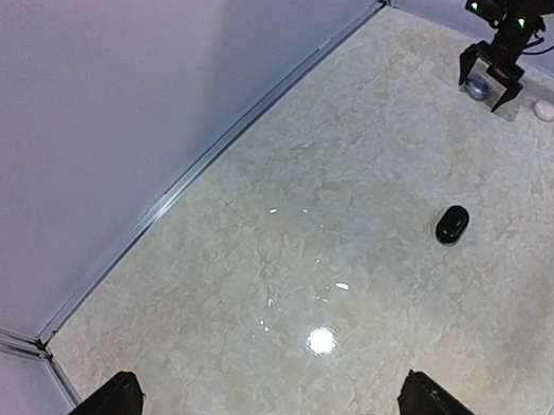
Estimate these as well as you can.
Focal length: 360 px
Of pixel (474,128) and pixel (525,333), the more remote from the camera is pixel (474,128).
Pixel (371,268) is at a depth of 513 mm.
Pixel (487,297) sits 455 mm from the camera.
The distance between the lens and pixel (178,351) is 503 mm.
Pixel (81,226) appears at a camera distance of 536 mm.
